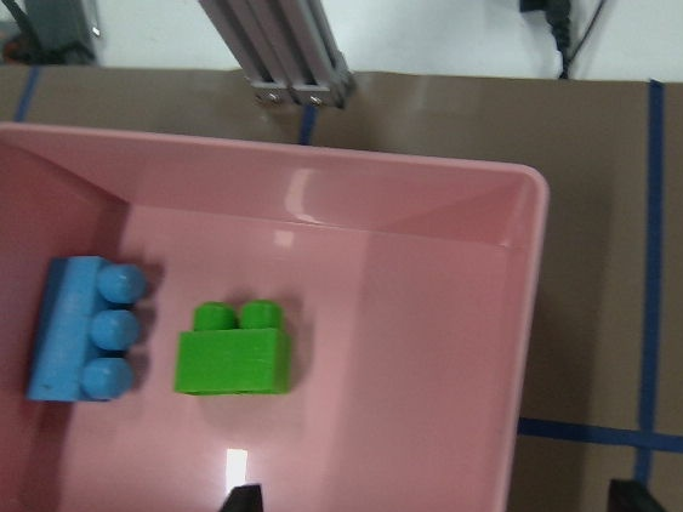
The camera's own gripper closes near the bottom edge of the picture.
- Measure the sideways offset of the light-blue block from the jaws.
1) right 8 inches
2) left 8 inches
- 2
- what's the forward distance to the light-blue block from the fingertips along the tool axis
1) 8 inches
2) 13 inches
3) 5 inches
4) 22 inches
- 1
